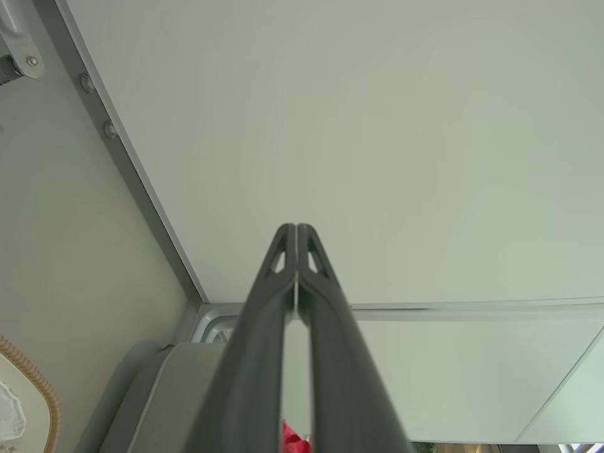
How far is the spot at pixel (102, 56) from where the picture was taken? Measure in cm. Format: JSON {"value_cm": 50.1}
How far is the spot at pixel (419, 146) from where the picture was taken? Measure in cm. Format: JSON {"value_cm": 56.1}
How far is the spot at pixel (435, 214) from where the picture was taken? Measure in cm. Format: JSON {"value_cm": 64.8}
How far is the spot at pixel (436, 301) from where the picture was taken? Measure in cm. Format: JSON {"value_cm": 81.5}
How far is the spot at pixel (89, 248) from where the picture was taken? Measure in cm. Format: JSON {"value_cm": 57.8}
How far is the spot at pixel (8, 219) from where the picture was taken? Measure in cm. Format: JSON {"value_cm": 43.0}
